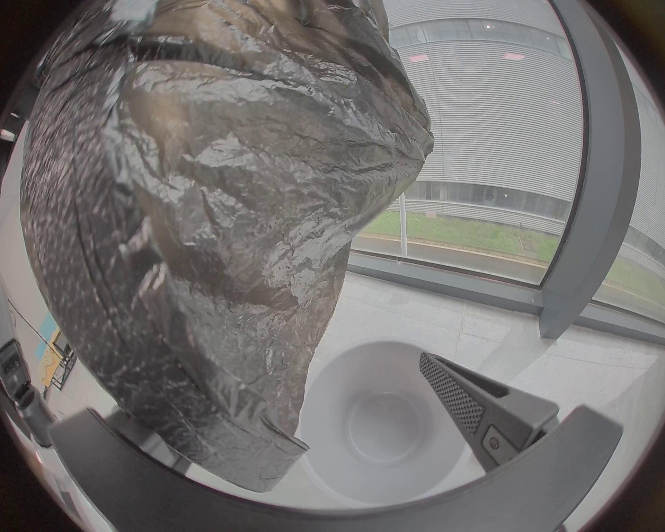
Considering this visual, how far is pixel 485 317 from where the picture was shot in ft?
1.407

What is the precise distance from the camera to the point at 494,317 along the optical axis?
414 millimetres

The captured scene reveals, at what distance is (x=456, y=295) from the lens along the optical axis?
508 millimetres

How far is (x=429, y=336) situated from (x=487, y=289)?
0.242 m

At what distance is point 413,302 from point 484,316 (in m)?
0.231

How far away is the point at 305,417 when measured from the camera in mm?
195

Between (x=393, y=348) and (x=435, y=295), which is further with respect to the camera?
(x=435, y=295)

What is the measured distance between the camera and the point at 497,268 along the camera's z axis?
45.1 centimetres

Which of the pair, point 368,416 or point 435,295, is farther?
point 435,295

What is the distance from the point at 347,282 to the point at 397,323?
264 mm

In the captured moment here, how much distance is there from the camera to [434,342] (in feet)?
1.431

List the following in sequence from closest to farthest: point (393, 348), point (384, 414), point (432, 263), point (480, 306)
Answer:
point (393, 348)
point (384, 414)
point (480, 306)
point (432, 263)

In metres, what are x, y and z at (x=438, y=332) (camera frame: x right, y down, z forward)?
(0.305, 0.187, 0.455)

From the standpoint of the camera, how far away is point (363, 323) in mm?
552

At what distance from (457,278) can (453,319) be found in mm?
138

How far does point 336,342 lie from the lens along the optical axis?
0.526 m

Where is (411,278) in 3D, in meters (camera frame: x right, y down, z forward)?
(0.274, 0.039, 0.586)

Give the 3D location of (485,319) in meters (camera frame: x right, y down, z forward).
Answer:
(0.456, 0.156, 0.422)

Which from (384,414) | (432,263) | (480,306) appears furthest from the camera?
(432,263)

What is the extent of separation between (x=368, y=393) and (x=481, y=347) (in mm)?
327

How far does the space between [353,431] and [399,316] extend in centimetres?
34.8

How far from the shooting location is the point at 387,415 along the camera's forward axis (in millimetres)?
325
